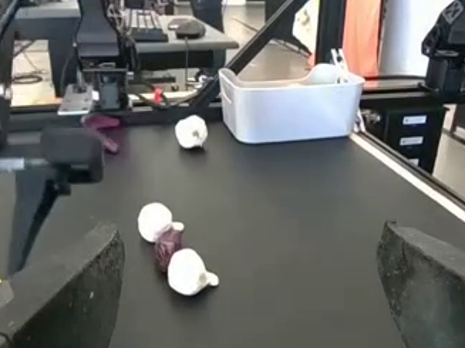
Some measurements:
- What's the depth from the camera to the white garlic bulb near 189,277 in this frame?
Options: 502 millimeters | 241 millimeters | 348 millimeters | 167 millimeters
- 348 millimeters
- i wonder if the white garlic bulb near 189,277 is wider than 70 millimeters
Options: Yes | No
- No
